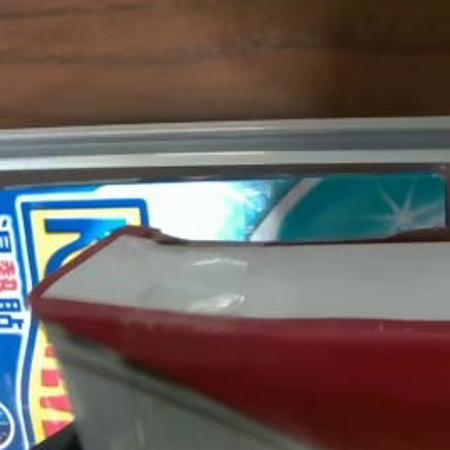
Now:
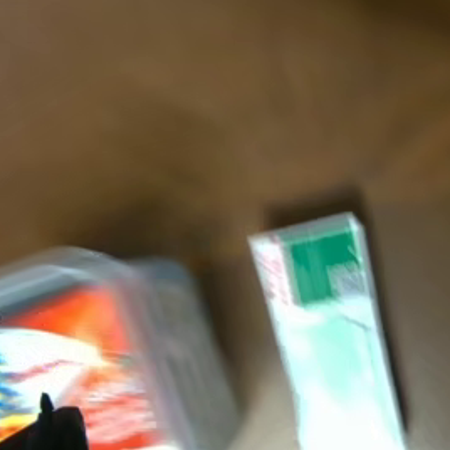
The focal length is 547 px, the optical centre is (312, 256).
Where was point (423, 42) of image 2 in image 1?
out of view
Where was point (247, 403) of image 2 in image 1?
out of view
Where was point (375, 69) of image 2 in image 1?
out of view
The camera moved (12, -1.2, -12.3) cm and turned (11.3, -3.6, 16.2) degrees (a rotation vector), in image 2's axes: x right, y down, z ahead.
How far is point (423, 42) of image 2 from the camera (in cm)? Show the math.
Match in image 1: out of view, so can't triangulate
Estimated depth ≈ 26.4 cm
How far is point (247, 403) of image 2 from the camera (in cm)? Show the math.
Match in image 1: out of view, so can't triangulate
Estimated depth ≈ 29.4 cm
